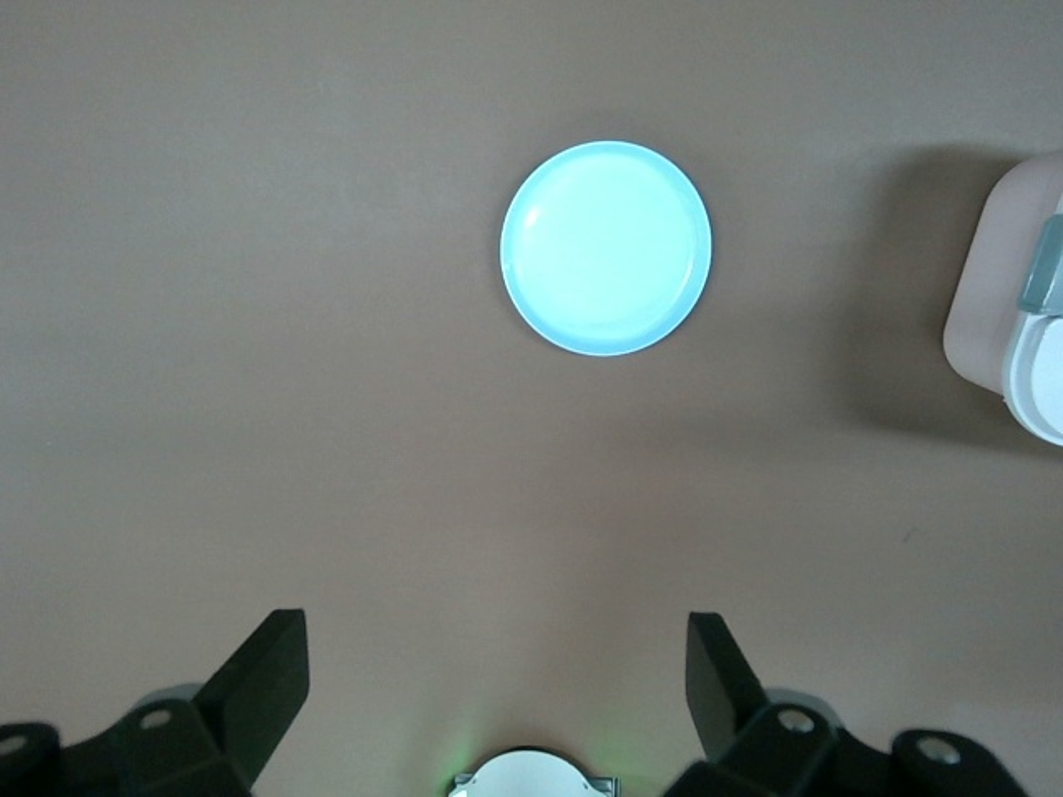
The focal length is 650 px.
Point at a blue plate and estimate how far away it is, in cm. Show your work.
Pixel: (607, 233)
Edges: (606, 141), (606, 354)
Apparent size = 354 - 141 = 213 px
Physical size ≈ 18.5 cm
Distance from the camera = focal length × physical size / apparent size = 650 × 18.5 / 213 = 56.5 cm
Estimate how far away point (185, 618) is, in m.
0.71
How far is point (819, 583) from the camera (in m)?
0.65
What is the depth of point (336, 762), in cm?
74.4
